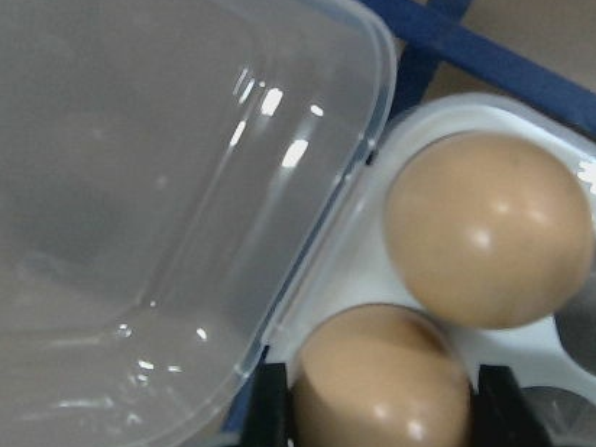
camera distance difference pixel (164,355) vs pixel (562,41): 2.6 cm
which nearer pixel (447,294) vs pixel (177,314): pixel (447,294)
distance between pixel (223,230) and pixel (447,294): 7.3 cm
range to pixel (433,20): 16.7 cm
